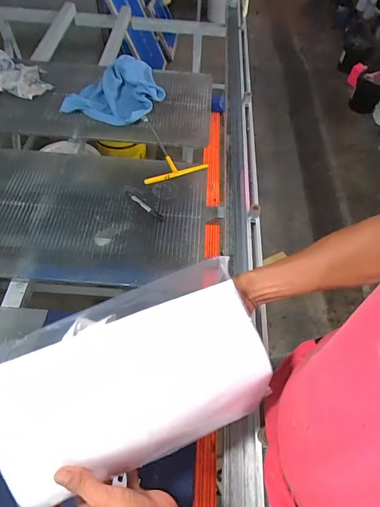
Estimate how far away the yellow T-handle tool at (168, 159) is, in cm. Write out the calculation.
Opposite edges: (145, 117), (145, 185)
Real size across the line of sight ≈ 20.1 cm
Apparent size = 185 − 117 = 68 px
Focal length ≈ 330 px
Distance = focal length × real size ÷ apparent size = 330 × 20.1 ÷ 68 = 97.5 cm
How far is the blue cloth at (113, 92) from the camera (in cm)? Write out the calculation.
Opposite edges: (63, 113), (136, 58)
Real size across the line of sight ≈ 31.7 cm
Apparent size = √((136 − 63)² + (113 − 58)²) = 91 px
Distance = focal length × real size ÷ apparent size = 330 × 31.7 ÷ 91 = 115.0 cm
